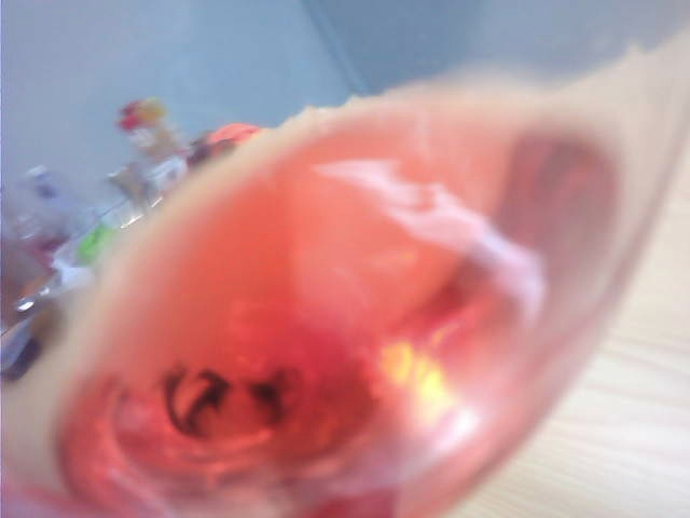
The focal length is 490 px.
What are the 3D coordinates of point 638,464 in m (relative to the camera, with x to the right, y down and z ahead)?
(0.136, 0.098, 0.233)

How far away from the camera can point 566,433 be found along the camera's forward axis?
264 millimetres

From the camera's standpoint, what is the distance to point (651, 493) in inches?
8.65

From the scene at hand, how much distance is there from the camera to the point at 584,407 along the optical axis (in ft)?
0.886

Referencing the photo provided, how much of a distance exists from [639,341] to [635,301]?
33 millimetres

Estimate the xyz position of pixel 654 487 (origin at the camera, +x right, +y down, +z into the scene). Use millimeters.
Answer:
(137, 104, 221)

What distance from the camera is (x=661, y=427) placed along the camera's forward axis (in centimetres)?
24.0

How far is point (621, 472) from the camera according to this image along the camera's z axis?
0.234m

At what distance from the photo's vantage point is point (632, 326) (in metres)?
0.296

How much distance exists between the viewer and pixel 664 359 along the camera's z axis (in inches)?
10.55

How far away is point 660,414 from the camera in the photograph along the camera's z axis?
0.806 ft

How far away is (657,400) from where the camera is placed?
0.252 metres

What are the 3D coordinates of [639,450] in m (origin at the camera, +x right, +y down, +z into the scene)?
(0.139, 0.093, 0.237)
